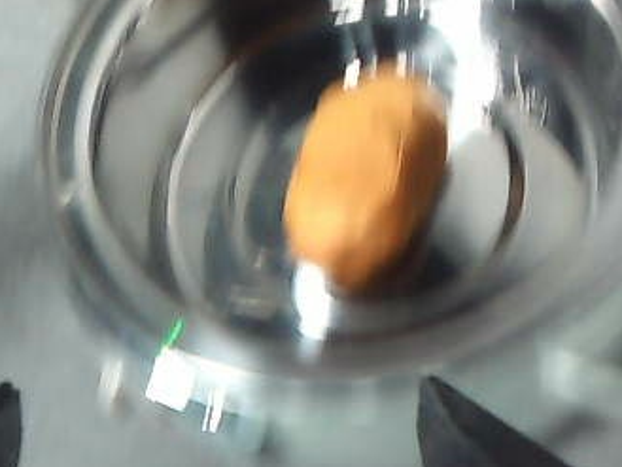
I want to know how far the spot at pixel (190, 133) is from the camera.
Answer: 16.5 in.
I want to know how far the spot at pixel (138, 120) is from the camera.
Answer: 15.1 in.
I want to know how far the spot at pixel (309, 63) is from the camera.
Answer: 16.7 in.
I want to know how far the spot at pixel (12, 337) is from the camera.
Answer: 17.8 in.
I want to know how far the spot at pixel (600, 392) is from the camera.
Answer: 10.6 in.
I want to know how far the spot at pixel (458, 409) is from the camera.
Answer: 4.7 in.
